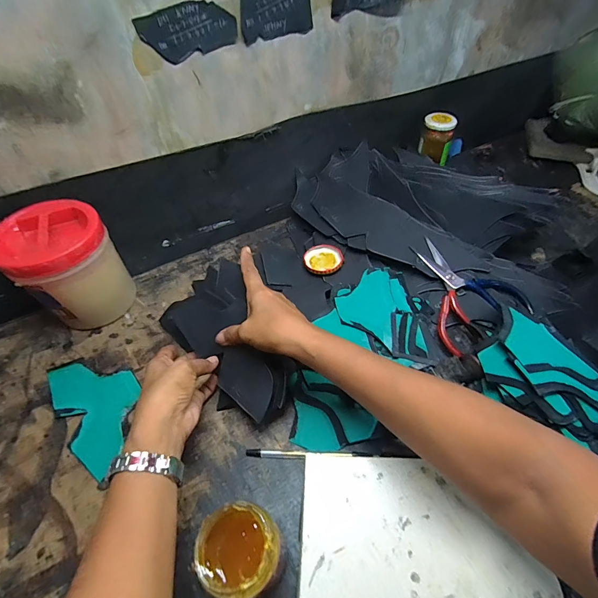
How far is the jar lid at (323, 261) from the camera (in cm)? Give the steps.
Edges: (303, 260), (344, 260)
Physical size ≈ 6.2 cm
Apparent size = 344 - 303 = 41 px
Focal length ≈ 340 px
Depth = focal length × physical size / apparent size = 340 × 6.2 / 41 = 51.4 cm
